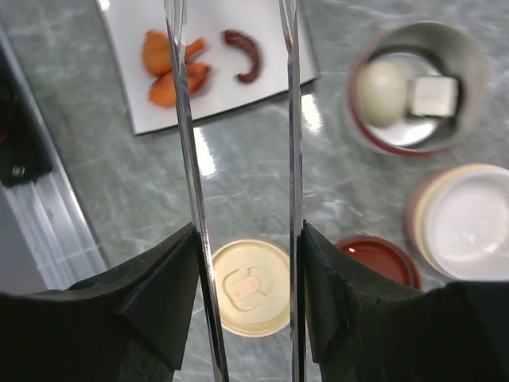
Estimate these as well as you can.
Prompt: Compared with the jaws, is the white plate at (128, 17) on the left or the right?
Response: Left.

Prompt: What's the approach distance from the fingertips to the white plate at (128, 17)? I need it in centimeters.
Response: 29.3 centimeters.

